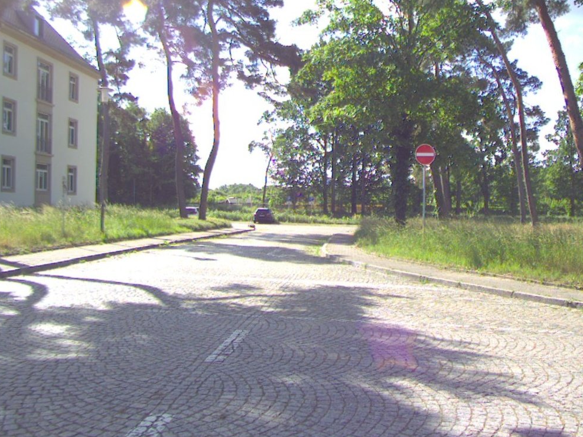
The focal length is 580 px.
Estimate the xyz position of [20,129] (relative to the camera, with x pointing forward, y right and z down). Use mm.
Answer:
(39662, -18030, -5755)

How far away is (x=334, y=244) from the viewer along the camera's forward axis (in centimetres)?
2139

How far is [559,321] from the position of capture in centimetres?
808

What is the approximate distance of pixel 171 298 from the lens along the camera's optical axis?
9.02 meters

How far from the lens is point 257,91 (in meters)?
40.5

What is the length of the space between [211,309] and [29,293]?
329 centimetres

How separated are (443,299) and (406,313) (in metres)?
1.76

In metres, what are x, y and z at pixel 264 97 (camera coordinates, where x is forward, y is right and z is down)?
(40.03, -1.82, -8.04)

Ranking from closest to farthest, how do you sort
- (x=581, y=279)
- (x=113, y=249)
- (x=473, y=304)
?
(x=473, y=304)
(x=581, y=279)
(x=113, y=249)

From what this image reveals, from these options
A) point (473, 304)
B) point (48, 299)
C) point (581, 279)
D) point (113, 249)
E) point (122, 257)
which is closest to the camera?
point (48, 299)

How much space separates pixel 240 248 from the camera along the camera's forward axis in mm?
19313

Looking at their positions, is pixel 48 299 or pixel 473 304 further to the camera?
pixel 473 304

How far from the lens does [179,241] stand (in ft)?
70.2

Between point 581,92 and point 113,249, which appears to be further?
point 581,92

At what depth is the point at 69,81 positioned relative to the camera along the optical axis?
153 feet

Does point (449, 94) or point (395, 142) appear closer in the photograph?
point (449, 94)

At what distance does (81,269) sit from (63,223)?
7946mm

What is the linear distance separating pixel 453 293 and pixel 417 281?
1.69 meters

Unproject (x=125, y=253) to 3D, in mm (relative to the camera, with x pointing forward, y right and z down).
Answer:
(17009, -4763, 946)

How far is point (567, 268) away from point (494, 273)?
1.53m

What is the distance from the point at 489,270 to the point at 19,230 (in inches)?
523

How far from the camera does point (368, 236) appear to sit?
21149mm

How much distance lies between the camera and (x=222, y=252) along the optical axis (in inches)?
685
